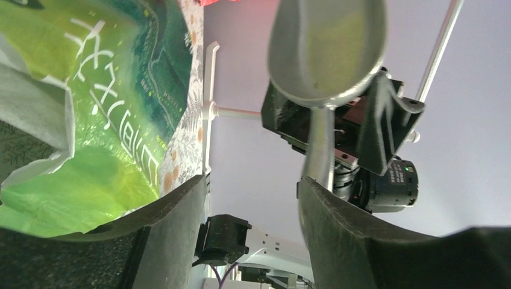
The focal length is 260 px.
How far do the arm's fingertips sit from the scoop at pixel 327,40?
Around 10.6 cm
